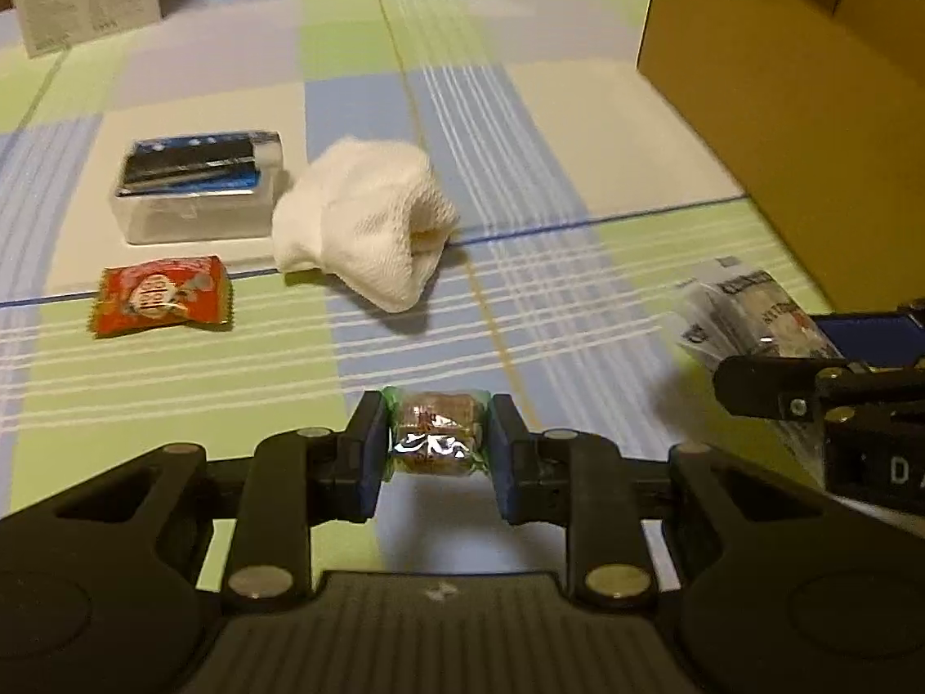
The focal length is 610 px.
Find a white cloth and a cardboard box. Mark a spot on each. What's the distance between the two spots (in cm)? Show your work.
White cloth: pixel (368, 213), depth ≈ 24.8 cm
Cardboard box: pixel (908, 165), depth ≈ 21.5 cm
Difference across the image ≈ 24.2 cm
Depth difference = 24.8 − 21.5 = 3.3 cm
Straight-line distance = √(difference across the image² + depth difference²) = √(24.2² + 3.3²) = 24.4 cm
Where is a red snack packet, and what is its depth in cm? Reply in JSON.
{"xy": [163, 290], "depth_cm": 25.3}
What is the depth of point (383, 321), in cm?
26.6
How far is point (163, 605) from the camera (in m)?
0.05
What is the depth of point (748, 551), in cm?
6.1
